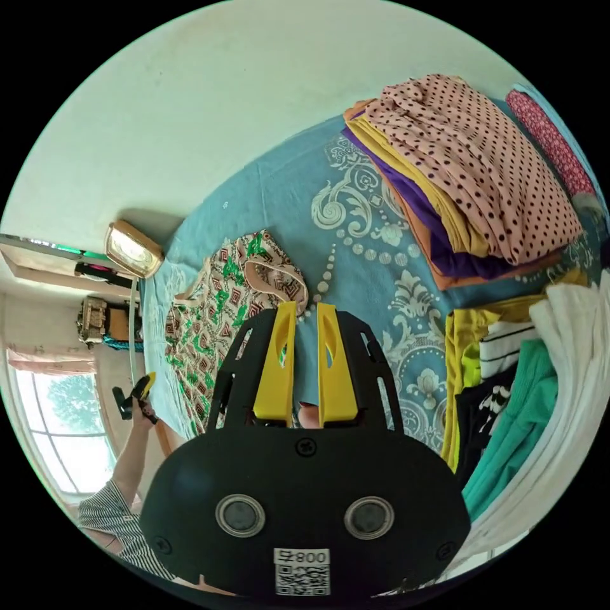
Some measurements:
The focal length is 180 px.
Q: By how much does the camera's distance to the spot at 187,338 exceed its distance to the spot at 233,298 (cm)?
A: Roughly 13.2 cm
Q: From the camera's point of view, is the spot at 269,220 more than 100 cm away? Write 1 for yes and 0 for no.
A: 0
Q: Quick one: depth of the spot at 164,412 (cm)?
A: Roughly 79.8 cm
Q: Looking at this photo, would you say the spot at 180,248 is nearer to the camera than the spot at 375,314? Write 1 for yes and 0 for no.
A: 0
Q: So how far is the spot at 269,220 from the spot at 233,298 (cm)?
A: Roughly 23.1 cm
